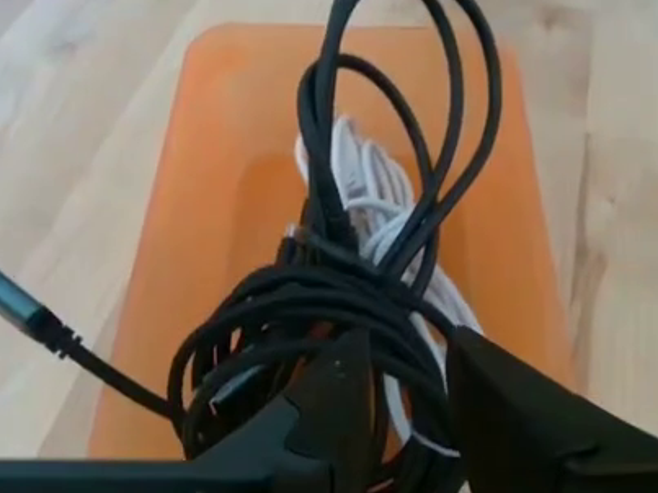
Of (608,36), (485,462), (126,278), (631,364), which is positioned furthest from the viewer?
(608,36)

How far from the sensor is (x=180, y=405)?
165 millimetres

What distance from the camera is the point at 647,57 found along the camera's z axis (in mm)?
286

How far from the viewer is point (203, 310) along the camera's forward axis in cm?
22.2

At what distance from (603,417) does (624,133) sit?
240 millimetres

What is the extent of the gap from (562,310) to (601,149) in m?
0.094

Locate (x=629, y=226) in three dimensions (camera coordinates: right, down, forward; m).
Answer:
(0.137, -0.009, 0.233)

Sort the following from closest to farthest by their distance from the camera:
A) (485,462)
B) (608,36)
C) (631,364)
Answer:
(485,462), (631,364), (608,36)

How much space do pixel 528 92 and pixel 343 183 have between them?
129mm

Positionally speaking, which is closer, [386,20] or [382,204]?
[382,204]

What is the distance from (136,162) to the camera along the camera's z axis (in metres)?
0.262

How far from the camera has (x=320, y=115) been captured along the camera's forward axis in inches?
6.53

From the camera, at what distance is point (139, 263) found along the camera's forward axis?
0.234m

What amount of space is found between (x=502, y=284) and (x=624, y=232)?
0.215 feet

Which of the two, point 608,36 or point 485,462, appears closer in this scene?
point 485,462

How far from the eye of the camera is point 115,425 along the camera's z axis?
199mm

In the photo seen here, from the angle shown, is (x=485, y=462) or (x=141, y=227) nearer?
(x=485, y=462)

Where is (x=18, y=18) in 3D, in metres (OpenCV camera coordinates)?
(-0.178, -0.131, 0.316)

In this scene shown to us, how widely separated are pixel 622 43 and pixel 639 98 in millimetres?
42

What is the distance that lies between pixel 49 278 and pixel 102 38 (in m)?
0.151

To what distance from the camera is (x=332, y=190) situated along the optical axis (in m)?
0.169

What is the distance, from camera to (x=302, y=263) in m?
0.177

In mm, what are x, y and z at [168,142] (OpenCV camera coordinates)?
(-78, -51, 267)
